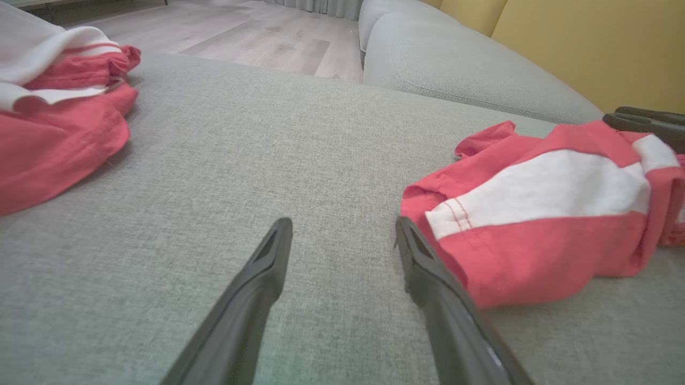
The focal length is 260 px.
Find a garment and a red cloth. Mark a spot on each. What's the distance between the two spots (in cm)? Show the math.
Garment: pixel (548, 213), depth ≈ 12.0 cm
Red cloth: pixel (62, 137), depth ≈ 13.6 cm
Gap in the image plane ≈ 25.3 cm
Depth gap = 13.6 - 12.0 = 1.6 cm
Distance = sqrt(gap in the image plane^2 + depth gap^2) = sqrt(25.3^2 + 1.6^2) = 25.4 cm
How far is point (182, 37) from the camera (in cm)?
155.3
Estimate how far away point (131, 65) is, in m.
0.240
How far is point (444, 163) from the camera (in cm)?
20.6
